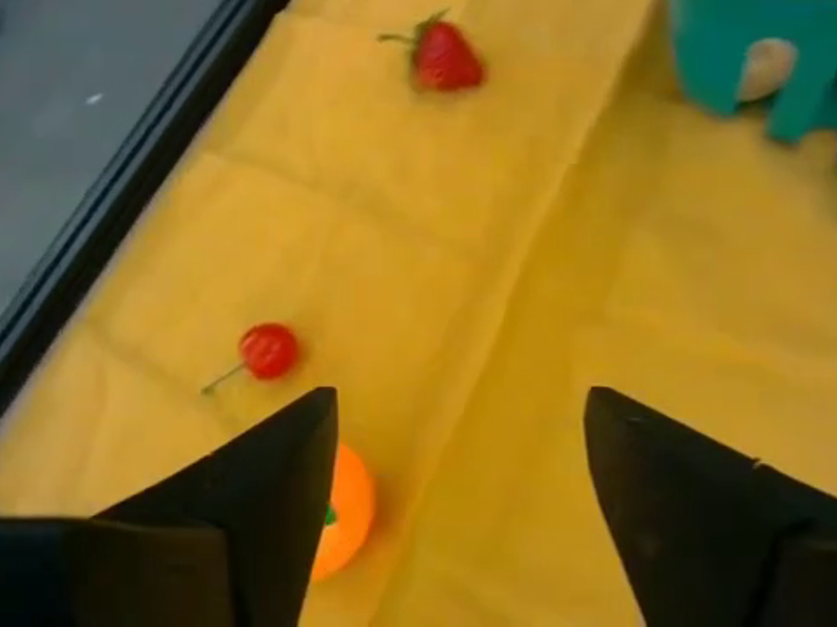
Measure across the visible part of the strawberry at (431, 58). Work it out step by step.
True size ≈ 3.1 cm
Opposite edges: (414, 73), (462, 33)
Size in the image = √((462 − 414)² + (73 − 33)²) = 62 px
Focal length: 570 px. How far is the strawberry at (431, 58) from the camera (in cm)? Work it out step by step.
Depth = focal length × true size ÷ size in the image = 570 × 3.1 ÷ 62 = 28.5 cm
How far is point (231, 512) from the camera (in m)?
0.061
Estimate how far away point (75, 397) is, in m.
0.287
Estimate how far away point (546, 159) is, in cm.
26.4
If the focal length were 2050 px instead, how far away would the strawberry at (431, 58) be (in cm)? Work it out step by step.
Depth = focal length × true size ÷ size in the image = 2050 × 3.1 ÷ 62 = 102.5 cm
